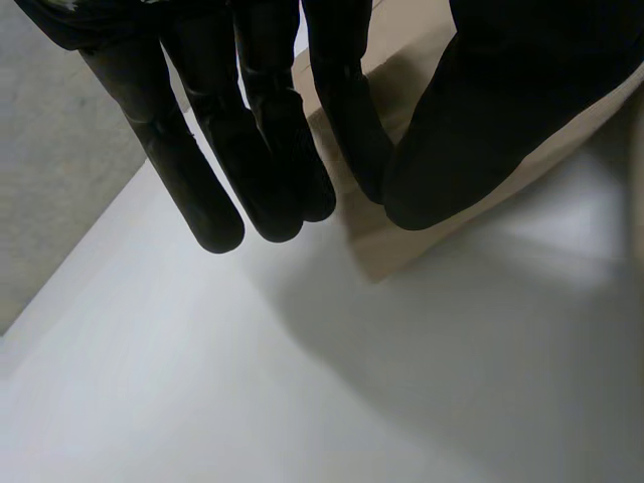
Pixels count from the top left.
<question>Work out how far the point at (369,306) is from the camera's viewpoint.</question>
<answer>~16.2 centimetres</answer>
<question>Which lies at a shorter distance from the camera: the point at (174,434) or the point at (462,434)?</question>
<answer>the point at (462,434)</answer>
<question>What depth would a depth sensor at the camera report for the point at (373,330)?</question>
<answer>~15.4 centimetres</answer>
